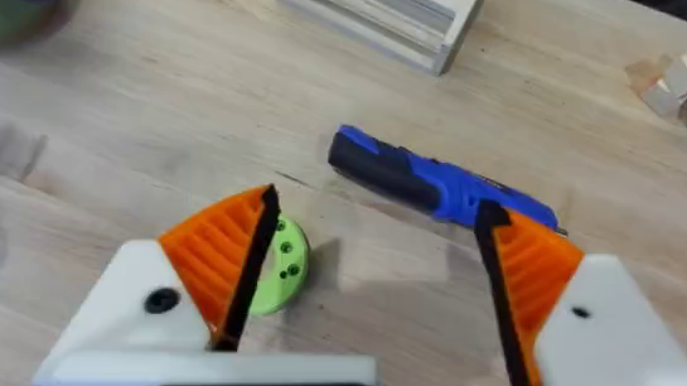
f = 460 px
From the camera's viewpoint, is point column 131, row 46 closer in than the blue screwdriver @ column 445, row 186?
no
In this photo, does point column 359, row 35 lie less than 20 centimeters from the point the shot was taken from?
no
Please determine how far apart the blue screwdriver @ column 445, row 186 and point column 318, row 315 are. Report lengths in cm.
15.0
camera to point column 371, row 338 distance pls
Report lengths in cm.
38.2
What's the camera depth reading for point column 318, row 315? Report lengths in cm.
38.6
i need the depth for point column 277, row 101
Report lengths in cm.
43.1
